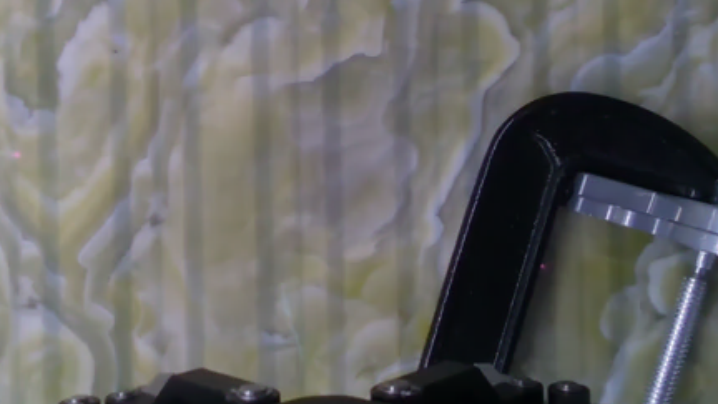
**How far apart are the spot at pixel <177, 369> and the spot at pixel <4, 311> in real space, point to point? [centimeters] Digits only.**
10

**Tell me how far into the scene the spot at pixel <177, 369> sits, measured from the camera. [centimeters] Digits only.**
42

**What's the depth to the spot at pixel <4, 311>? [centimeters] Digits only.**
41

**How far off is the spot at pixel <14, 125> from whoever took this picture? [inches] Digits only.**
16

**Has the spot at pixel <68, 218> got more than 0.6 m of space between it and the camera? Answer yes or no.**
No

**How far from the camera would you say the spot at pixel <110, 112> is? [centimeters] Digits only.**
41

